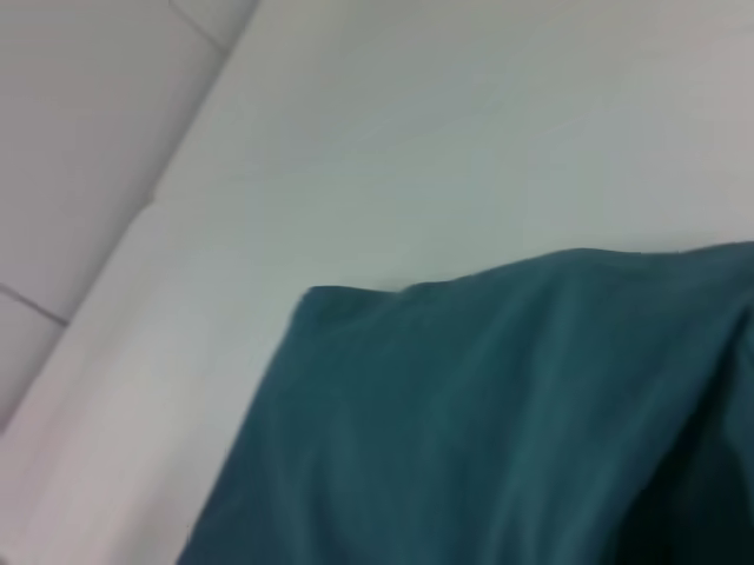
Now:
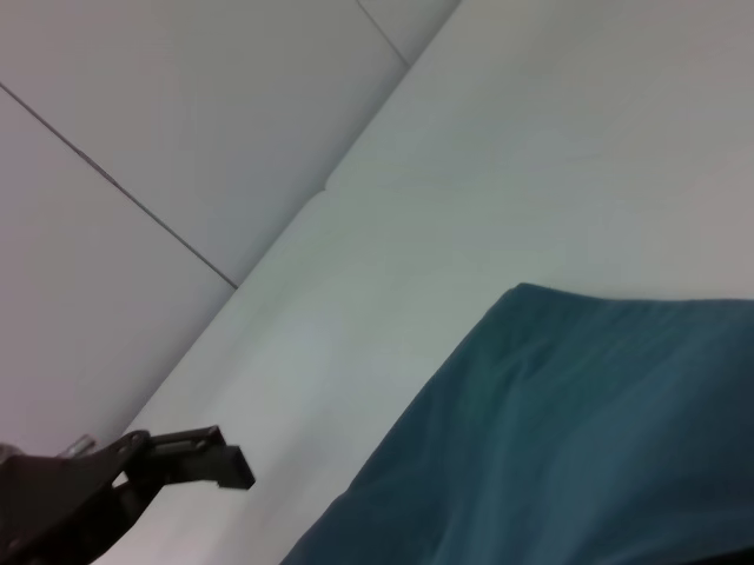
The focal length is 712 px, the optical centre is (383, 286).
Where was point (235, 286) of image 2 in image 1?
[64, 323]
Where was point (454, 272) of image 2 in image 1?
[302, 270]
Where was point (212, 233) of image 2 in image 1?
[27, 268]
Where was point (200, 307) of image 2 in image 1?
[27, 355]
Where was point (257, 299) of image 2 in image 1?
[91, 335]
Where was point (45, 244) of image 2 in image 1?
out of view
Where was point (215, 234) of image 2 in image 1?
[30, 269]
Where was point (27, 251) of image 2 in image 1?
out of view
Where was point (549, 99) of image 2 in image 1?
[378, 66]
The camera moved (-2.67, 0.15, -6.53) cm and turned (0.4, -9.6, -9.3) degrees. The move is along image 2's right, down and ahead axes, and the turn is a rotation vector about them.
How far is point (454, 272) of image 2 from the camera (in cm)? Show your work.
Match in image 1: (302, 270)
Lens distortion: small
Without the rotation = (302, 270) rotated by (-0.4, 9.6, 9.3) degrees = (424, 272)
Parallax in x = 424 - 454 = -30 px
Pixels from centre = 424 - 383 = 41 px
Depth = (focal length · move right - pixels from centre · move ahead) / parallax = (712 · (-2.67) - 41 · (-6.53)) / (-30) = (-1901.04 - (-267.73)) / (-30) = -1633.31 / (-30) = 54.4 cm
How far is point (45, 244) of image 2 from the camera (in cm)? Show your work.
Match in image 1: out of view, so can't triangulate
Depth by eye ≈ 75.4 cm
